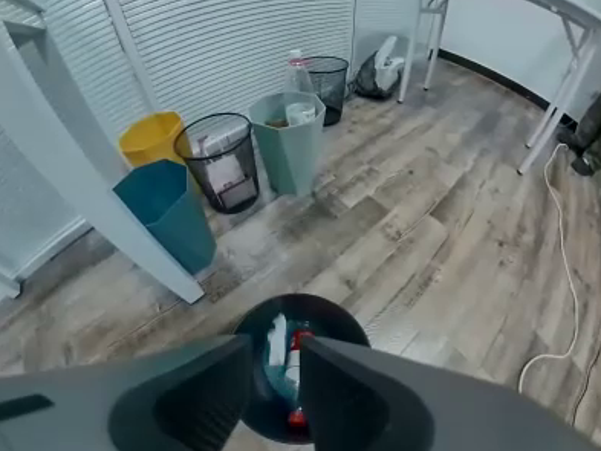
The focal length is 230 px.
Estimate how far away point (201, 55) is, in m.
0.691
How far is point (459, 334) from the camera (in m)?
0.472
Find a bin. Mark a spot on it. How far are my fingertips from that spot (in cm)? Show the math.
Where the fingertips would meet: at (261, 333), depth ≈ 10.7 cm
Bin: at (289, 150), depth ≈ 61.1 cm
Ahead = object depth − fingertip depth = 61.1 − 10.7 = 50.4 cm
Right of the fingertips ≈ 4.5 cm
Down from the fingertips ≈ -25.4 cm
Straight-line distance = √(ahead² + right² + down²) = √(50.4² + 4.5² + (-25.4)²) = 56.6 cm
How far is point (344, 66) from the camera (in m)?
0.911
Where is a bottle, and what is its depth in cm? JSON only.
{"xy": [297, 77], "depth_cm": 58.3}
